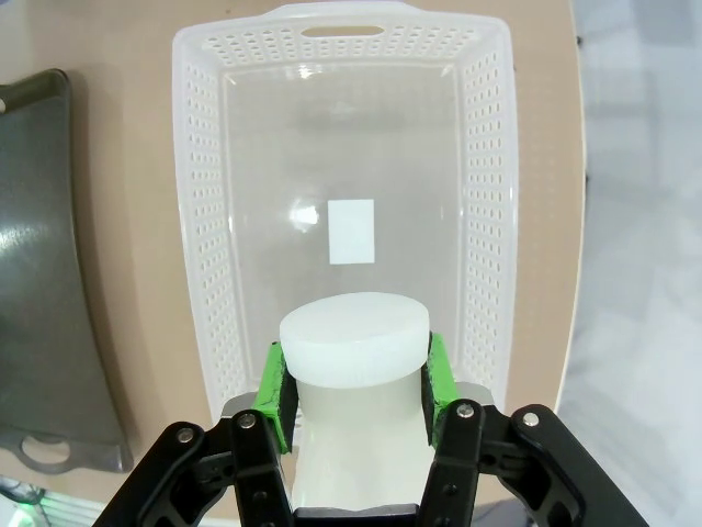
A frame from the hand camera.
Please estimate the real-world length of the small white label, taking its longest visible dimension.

49 millimetres

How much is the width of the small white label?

34 millimetres

